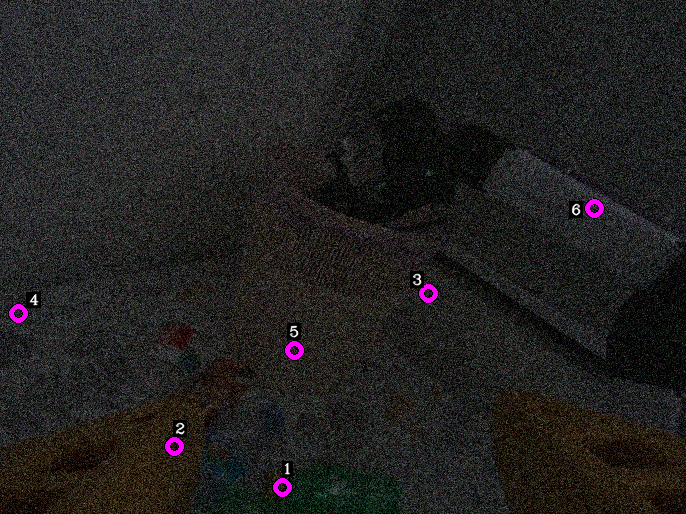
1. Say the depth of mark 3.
About 94 cm from the camera.
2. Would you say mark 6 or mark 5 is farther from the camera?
I'd go with mark 5.
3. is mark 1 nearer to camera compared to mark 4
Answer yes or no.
yes
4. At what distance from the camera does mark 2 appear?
Roughly 8 cm from the viewpoint.
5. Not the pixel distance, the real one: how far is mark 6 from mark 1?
It comes to 42 cm.
